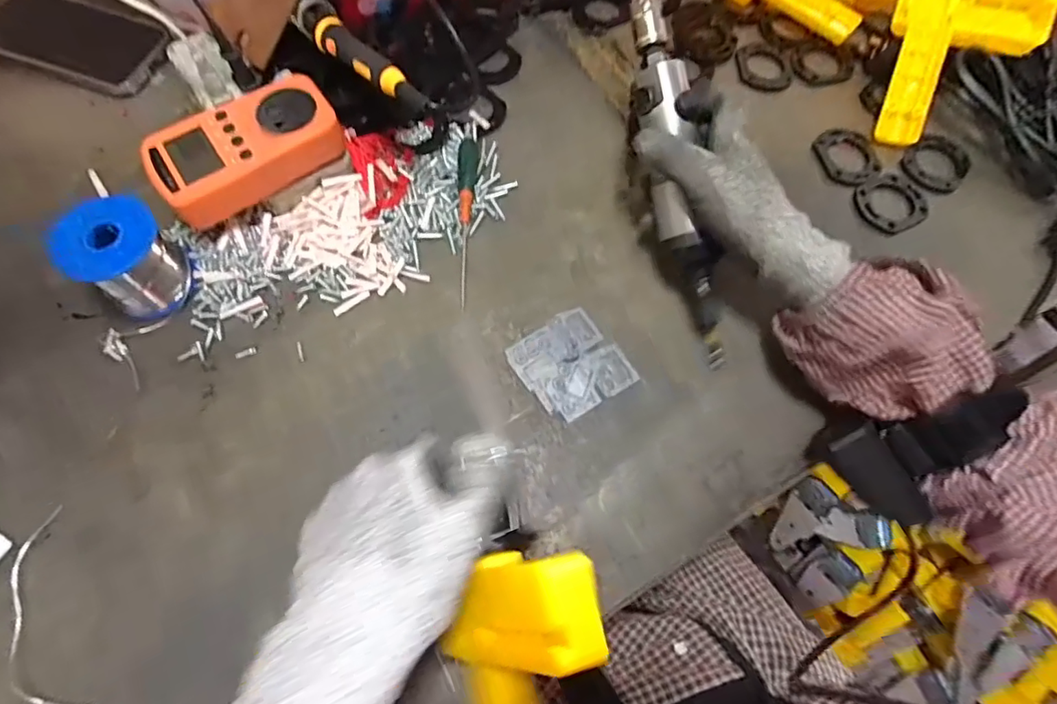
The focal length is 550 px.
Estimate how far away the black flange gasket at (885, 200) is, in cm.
45.3
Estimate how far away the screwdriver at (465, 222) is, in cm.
41.9
